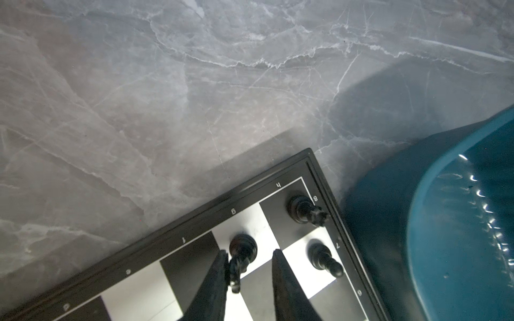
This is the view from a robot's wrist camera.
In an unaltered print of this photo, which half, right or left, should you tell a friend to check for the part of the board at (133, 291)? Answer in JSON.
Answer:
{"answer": "left"}
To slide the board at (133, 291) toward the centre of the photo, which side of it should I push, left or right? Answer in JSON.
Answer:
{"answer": "left"}
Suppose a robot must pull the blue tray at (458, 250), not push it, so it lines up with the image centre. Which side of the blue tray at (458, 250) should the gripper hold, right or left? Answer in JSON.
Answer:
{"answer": "left"}
